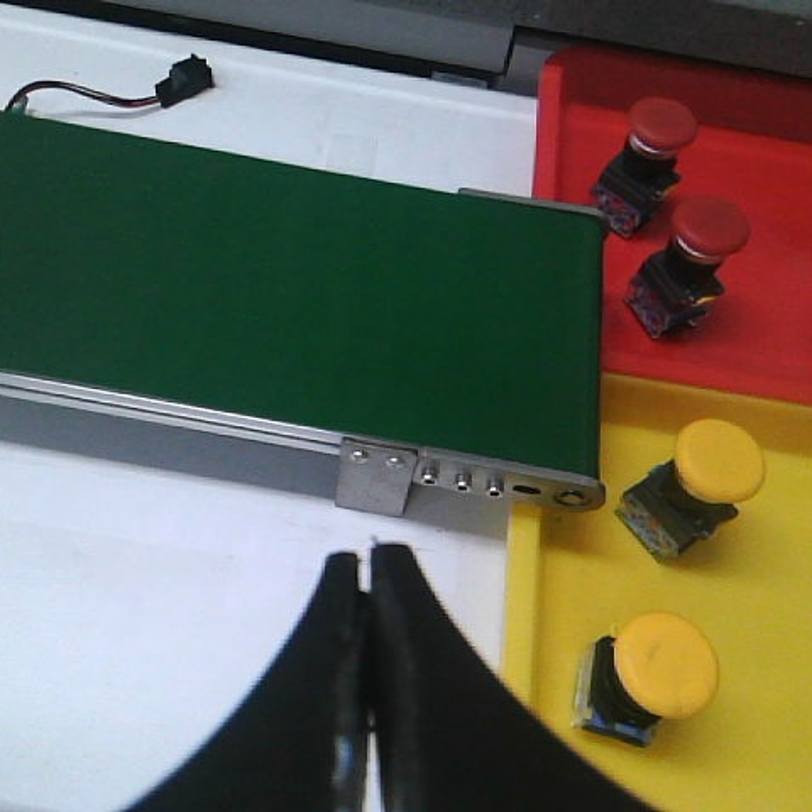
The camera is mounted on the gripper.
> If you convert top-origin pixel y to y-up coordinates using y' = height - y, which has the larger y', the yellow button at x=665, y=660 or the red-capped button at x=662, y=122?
The red-capped button
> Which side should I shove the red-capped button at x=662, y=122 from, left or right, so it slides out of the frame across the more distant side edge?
Right
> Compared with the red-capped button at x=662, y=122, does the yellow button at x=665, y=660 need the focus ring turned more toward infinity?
No
